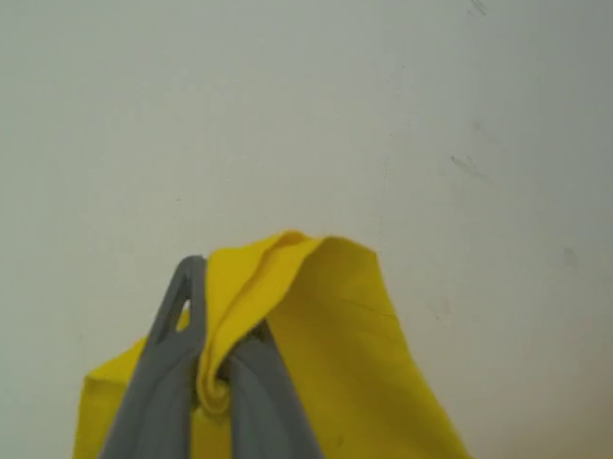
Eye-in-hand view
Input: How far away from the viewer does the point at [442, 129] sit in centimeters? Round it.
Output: ~30cm
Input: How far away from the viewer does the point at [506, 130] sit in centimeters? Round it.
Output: ~31cm
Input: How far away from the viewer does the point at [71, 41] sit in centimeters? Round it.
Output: ~22cm
